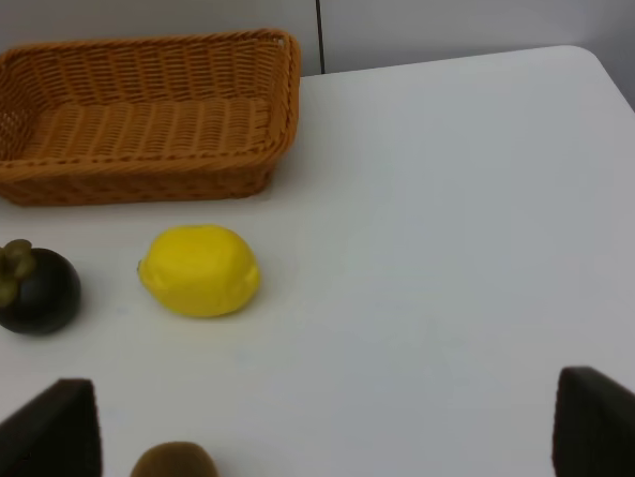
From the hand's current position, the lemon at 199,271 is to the left.
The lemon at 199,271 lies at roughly 17.1 in from the camera.
